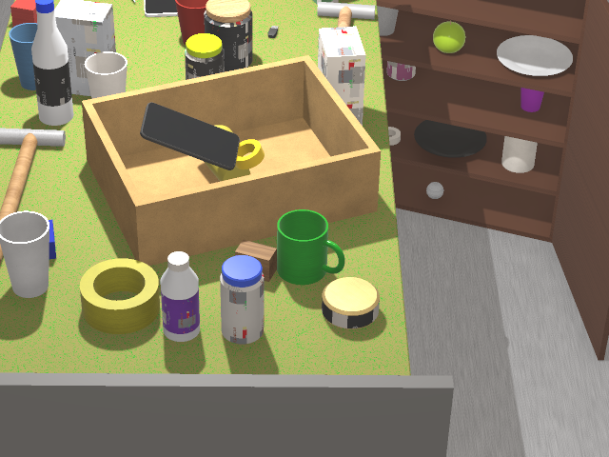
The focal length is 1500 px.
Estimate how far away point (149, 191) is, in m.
2.45
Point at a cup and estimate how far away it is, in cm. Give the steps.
Location: (106, 73)
Edges: (88, 77), (126, 69)
Span in the image = √((126 − 88)² + (77 − 69)²) = 39 px
Actual span ≈ 6.7 cm
Depth = focal length × actual span ÷ span in the image = 1500 × 6.7 ÷ 39 = 257.7 cm
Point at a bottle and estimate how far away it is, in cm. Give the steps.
Location: (180, 299)
Edges: (161, 297), (198, 295)
Span in the image = √((198 − 161)² + (297 − 295)²) = 37 px
Actual span ≈ 5.3 cm
Depth = focal length × actual span ÷ span in the image = 1500 × 5.3 ÷ 37 = 214.9 cm
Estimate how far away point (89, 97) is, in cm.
266.4
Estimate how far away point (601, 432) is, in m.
3.34
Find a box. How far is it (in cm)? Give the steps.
Location: (343, 65)
Edges: (324, 76), (363, 76)
Span in the image = 363 − 324 = 39 px
Actual span ≈ 6.6 cm
Depth = focal length × actual span ÷ span in the image = 1500 × 6.6 ÷ 39 = 253.8 cm
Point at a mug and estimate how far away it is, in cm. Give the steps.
Location: (304, 248)
Edges: (311, 210), (311, 283)
Span in the image = 283 − 210 = 73 px
Actual span ≈ 11.0 cm
Depth = focal length × actual span ÷ span in the image = 1500 × 11.0 ÷ 73 = 226.0 cm
